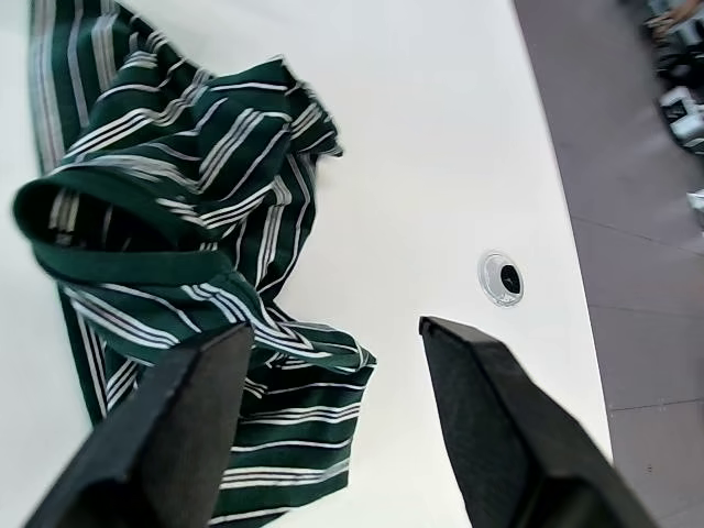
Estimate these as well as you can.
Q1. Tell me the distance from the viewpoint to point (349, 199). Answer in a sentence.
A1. Point (349, 199) has a depth from the camera of 275 millimeters.

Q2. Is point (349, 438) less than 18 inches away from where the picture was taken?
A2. Yes.

